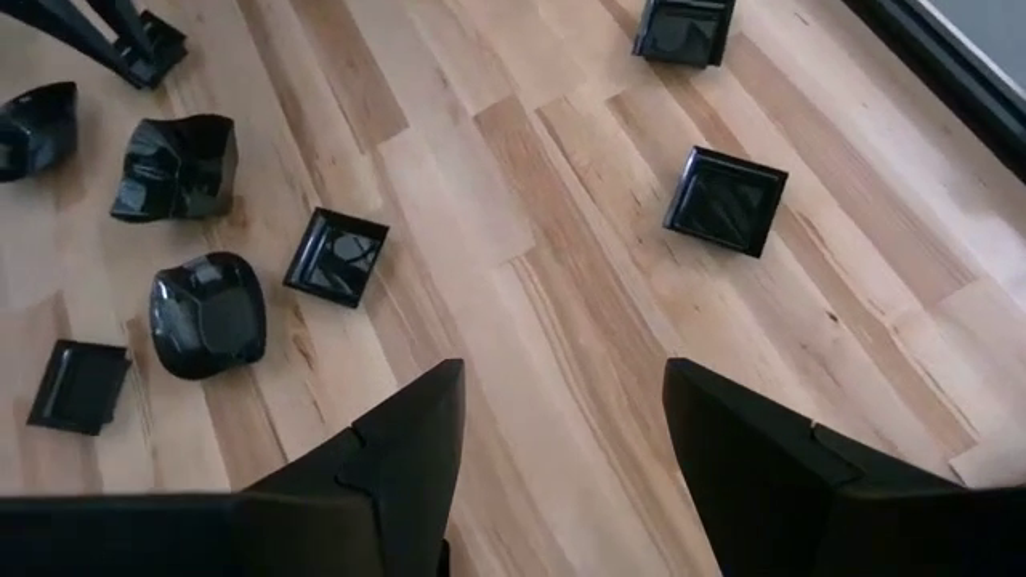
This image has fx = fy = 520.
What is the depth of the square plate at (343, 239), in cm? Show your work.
True size ≈ 6.0 cm
Opposite edges: (321, 298), (348, 217)
Size in the image = √((348 - 321)² + (298 - 217)²) = 85 px
Depth = focal length · true size / size in the image = 520 · 6.0 / 85 = 36.7 cm
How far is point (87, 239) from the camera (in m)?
0.423
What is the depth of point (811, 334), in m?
0.316
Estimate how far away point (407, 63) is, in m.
0.421
